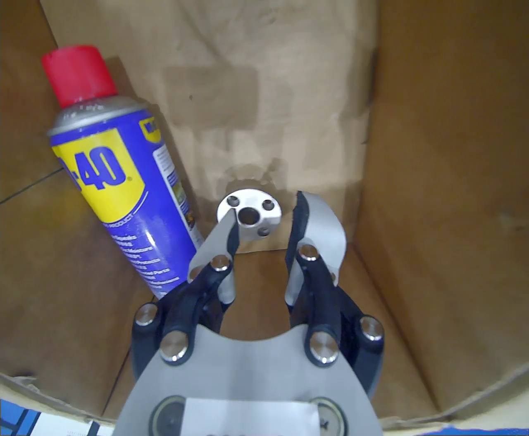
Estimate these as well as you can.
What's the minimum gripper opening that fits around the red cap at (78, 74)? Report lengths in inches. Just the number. 1.2
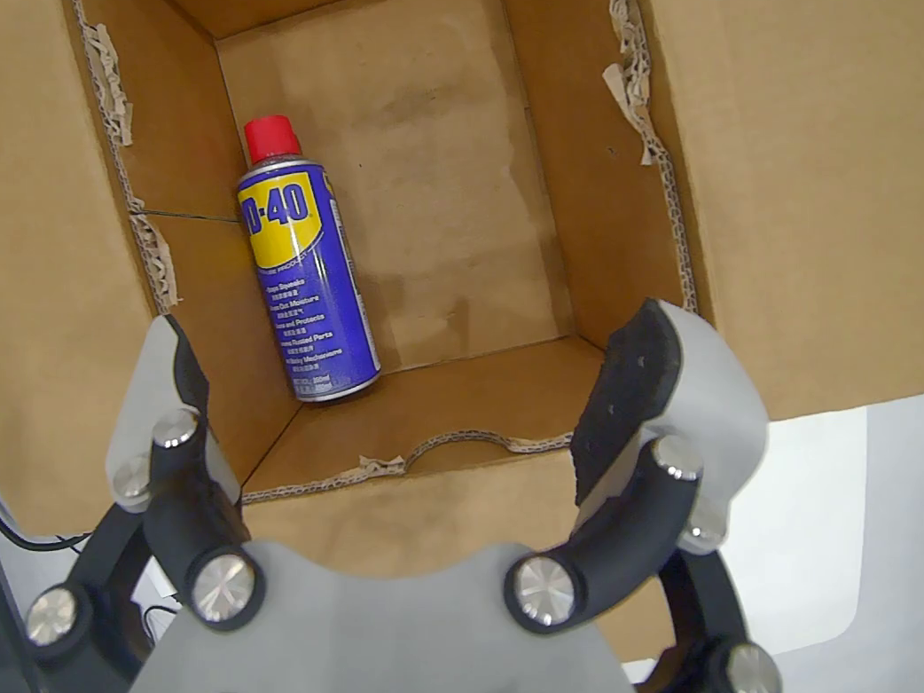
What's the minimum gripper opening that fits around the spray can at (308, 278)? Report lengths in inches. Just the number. 2.4
